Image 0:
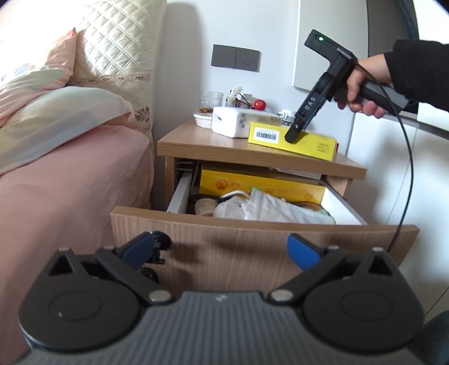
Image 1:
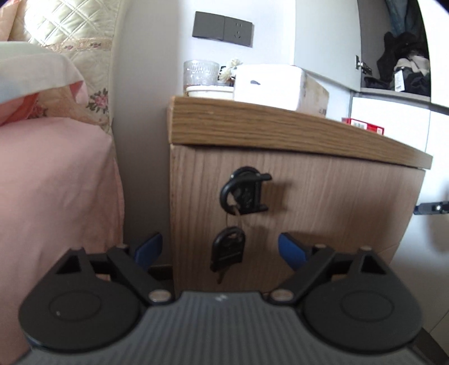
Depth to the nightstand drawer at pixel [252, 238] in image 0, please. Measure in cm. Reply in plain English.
About 18.2 cm.

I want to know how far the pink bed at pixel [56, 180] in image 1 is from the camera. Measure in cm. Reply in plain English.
Roughly 13.1 cm from the viewpoint.

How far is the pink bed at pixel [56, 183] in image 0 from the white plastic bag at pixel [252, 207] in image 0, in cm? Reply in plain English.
approx 31.1 cm

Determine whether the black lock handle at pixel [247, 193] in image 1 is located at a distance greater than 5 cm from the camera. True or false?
true

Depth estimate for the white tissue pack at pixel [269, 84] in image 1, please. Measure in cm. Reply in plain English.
That's 21.2 cm.

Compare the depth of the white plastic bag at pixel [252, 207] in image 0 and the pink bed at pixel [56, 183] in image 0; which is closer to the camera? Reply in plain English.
Should be the pink bed.

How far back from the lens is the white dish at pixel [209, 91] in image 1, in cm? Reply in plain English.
About 27.7 cm.

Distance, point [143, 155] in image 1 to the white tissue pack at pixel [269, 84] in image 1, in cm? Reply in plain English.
About 41.2 cm apart.

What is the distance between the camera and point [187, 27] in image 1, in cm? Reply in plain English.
Around 43.1 cm.

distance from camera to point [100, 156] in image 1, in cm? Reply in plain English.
I'd estimate 24.5 cm.

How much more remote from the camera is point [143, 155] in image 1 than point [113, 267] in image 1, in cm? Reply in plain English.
Point [143, 155] in image 1 is 45.0 cm farther back.

